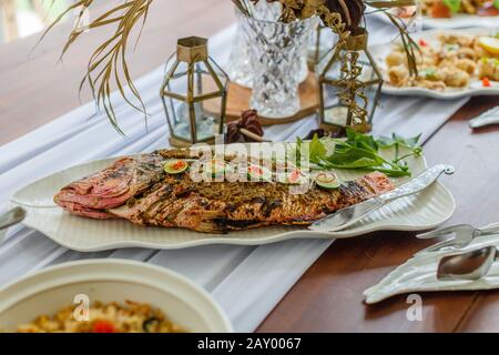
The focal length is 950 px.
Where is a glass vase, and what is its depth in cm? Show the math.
Position in the image: (277, 64)
Endpoints: (275, 118), (279, 22)
Apparent span = √((279 − 275)² + (118 − 22)²) = 96 px
Real span ≈ 13.2 cm
Depth = focal length × real span ÷ apparent span = 950 × 13.2 ÷ 96 = 130.6 cm
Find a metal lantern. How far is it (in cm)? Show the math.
Position in the image: (194, 94)
Endpoints: (192, 37), (194, 143)
Apparent span = √((194 − 192)² + (143 − 37)²) = 106 px
Real span ≈ 13.9 cm
Depth = focal length × real span ÷ apparent span = 950 × 13.9 ÷ 106 = 124.6 cm
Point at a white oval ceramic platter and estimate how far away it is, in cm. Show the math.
Position in the image: (181, 239)
Endpoints: (24, 222), (454, 209)
Apparent span = √((454 − 24)² + (222 − 209)²) = 430 px
Real span ≈ 47.6 cm
Depth = focal length × real span ÷ apparent span = 950 × 47.6 ÷ 430 = 105.2 cm
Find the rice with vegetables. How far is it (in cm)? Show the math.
Position in the image: (105, 321)
Endpoints: (17, 330), (181, 327)
Apparent span = √((181 − 17)² + (330 − 327)²) = 164 px
Real span ≈ 15.7 cm
Depth = focal length × real span ÷ apparent span = 950 × 15.7 ÷ 164 = 90.9 cm
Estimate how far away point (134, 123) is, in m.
1.32
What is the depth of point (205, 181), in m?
1.07
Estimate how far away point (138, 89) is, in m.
1.43
